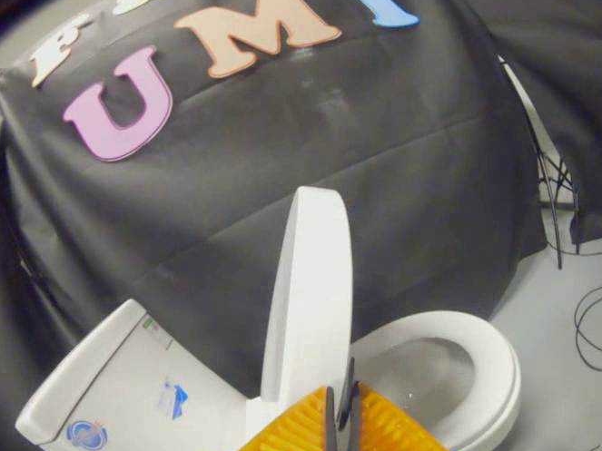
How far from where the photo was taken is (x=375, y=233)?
70.3cm

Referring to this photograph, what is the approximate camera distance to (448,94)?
2.161ft

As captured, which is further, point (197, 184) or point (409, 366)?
point (197, 184)

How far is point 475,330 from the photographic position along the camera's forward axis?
1.075 feet

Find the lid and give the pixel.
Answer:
[310,291]

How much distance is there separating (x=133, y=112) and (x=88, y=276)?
480 mm

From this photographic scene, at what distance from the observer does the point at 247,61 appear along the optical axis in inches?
24.33

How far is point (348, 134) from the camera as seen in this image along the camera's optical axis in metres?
0.673

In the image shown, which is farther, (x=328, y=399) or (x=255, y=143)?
(x=255, y=143)

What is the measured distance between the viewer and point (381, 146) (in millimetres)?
676

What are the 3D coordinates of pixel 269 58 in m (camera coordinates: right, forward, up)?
(-0.094, 0.628, 0.483)

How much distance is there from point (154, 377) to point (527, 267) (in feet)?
3.997

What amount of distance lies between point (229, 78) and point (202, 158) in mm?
238

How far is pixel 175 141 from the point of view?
652 mm

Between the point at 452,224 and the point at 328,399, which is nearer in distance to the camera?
the point at 328,399

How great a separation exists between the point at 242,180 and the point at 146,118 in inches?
13.00

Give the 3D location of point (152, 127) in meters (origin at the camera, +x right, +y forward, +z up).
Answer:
(-0.370, 0.640, 0.293)

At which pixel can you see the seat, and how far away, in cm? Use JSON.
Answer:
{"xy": [478, 364], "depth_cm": 28.0}

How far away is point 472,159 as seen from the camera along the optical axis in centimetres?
68.7
